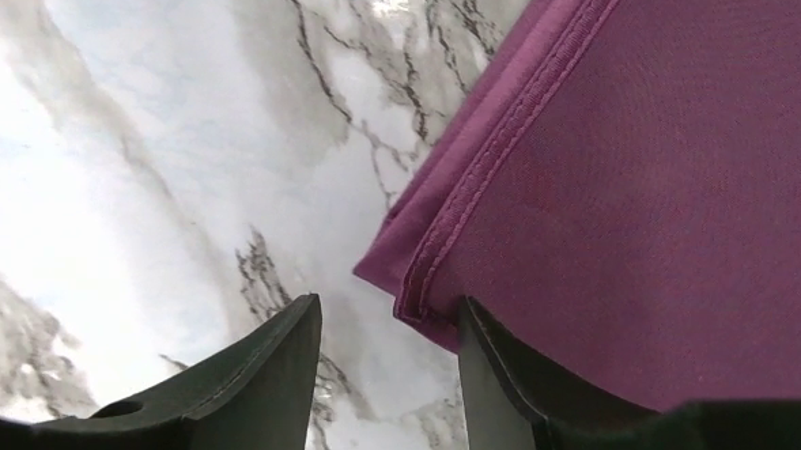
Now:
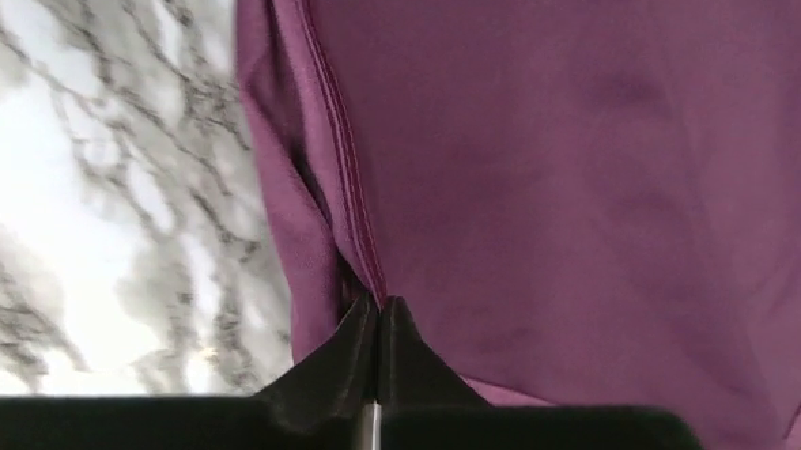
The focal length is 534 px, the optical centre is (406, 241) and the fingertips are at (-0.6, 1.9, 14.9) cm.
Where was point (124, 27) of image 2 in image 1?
[444, 81]
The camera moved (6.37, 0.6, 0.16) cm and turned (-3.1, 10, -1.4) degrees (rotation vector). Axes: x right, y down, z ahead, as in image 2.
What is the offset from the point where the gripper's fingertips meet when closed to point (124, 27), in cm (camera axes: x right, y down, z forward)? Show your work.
In image 1: (444, 81)
Lens distortion: small
With the camera's turn undone = (444, 81) rotated by (3.1, -10, 1.4) degrees = (355, 48)
Disparity in x = 355 - 124 = 231 px
Pixels from centre = 355 - 406 = -51 px
Depth = (focal length * move right - pixels from centre * move ahead) / disparity = (534 * 6.37 - (-51) * 0.16) / 231 = (3401.58 - (-8.16)) / 231 = 3409.74 / 231 = 14.8 cm
Right of the camera = (x - centre x) * depth / focal length = (124 - 406) * 14.8 / 534 = -7.8 cm
Down from the camera = (y - centre y) * depth / focal length = (27 - 241) * 14.8 / 534 = -5.9 cm
Offset = (right, down, depth) - fingertips = (-7.8, -5.9, 14.8) - (-0.6, 1.9, 14.9) = (-7.2, -7.8, -0.1) cm
Would closing now pinch that exact spot? no
